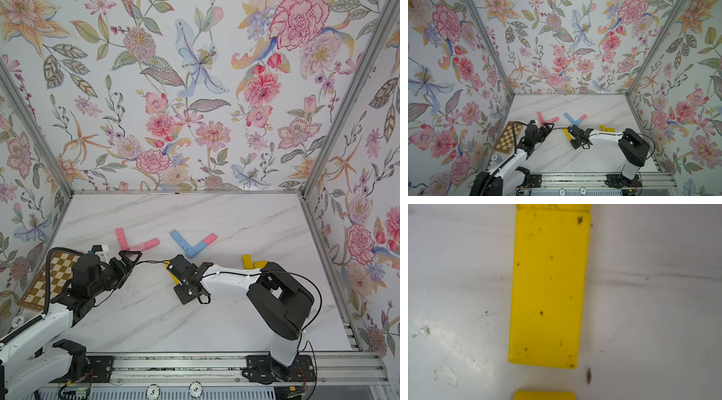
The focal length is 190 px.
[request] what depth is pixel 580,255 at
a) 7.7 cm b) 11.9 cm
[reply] a) 7.7 cm
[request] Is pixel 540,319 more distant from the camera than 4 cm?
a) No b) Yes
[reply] b) Yes
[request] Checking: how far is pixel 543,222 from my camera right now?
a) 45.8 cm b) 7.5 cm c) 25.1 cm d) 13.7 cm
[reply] b) 7.5 cm
